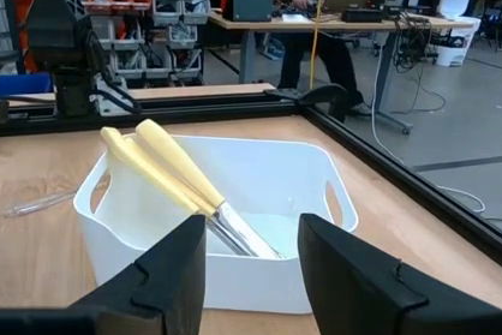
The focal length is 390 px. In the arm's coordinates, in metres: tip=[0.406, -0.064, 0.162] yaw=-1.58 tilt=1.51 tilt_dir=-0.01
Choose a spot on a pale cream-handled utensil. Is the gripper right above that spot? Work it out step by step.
Pale cream-handled utensil: at (250, 243)
Spot straight below the gripper: below the picture
Gap right in the picture ≈ 0.021 m
Gap up in the picture ≈ 0.167 m
Picture right, in the arm's axes = (cos(yaw), sin(yaw)) = (cos(-1.58), sin(-1.58)) = (-0.009, -1.000)
Picture up, in the arm's axes = (-sin(yaw), cos(yaw)) = (1.000, -0.009)
Move = gap right · picture right + gap up · picture up = 0.021 · (-0.009, -1.000) + 0.167 · (1.000, -0.009) = (0.167, -0.023) m
Target = tip + move = (0.406, -0.064) + (0.167, -0.023) = (0.573, -0.087) m
Length of the move = √(0.167² + (-0.023)²) = 0.169 m
Lined up (within 0.02 m)? 0.169 ≥ 0.02, so no
